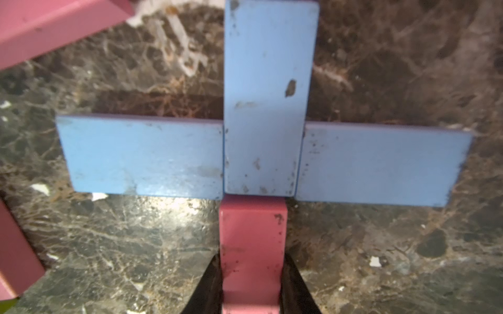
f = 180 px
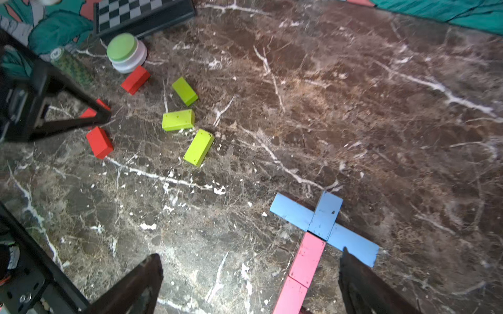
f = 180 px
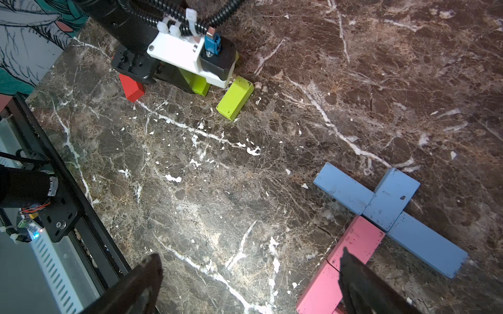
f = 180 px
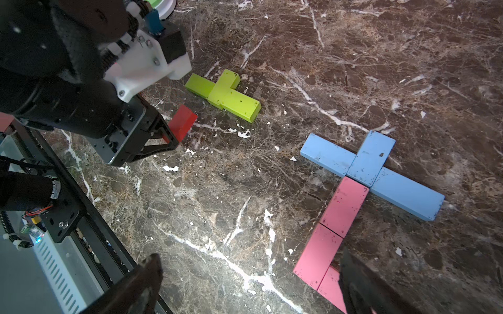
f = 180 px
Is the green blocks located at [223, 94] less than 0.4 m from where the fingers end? Yes.
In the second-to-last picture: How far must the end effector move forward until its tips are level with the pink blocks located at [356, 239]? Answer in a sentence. The gripper's remaining advance to be level with the pink blocks located at [356, 239] is 0.076 m.
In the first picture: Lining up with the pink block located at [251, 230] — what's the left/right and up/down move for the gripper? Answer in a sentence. Aligning the claw with the pink block located at [251, 230] in the gripper's own frame takes 0.001 m to the right and 0.032 m up.
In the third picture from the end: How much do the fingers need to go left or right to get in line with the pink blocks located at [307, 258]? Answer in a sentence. The left-right offset of the pink blocks located at [307, 258] with respect to the end effector is 0.080 m to the right.
